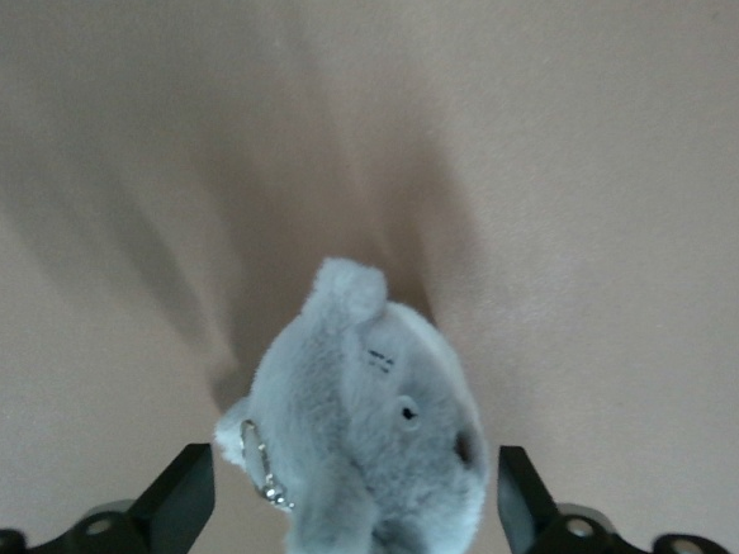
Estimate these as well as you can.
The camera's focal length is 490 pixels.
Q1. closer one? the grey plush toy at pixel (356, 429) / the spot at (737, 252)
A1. the grey plush toy at pixel (356, 429)

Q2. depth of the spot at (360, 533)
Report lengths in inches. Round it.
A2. 5 inches

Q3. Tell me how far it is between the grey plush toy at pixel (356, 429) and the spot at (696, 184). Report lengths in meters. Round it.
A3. 0.14 meters

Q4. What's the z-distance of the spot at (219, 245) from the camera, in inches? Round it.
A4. 7 inches

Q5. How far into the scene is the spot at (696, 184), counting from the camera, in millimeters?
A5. 168 millimeters

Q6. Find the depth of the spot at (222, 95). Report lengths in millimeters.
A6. 159 millimeters

